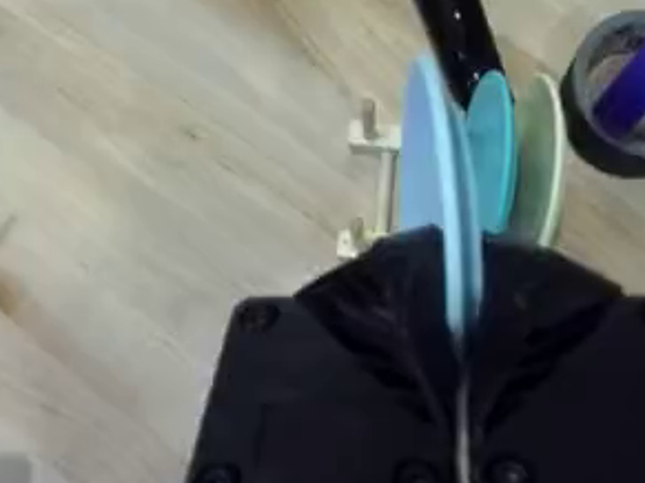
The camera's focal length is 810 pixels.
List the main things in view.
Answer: Gripper, plates, pegged rack, round dark object, purple item, wooden surface
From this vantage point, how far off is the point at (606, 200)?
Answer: 48.4 cm.
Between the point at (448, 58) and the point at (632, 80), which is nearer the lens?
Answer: The point at (632, 80).
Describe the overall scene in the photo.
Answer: A black gripper reaches in from the bottom, with its fingers around the edge of a light blue plate. Other plates in teal and pale green stand upright beside it, near a cream-coloured rack with pegs. They are on a light wooden surface, with a round dark object holding something purple at the right.
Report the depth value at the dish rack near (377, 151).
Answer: 49.2 cm.
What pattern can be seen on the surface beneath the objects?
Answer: Wood grain
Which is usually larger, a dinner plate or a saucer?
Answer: A dinner plate is usually larger than a saucer.
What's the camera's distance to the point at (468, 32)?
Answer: 46.1 cm.
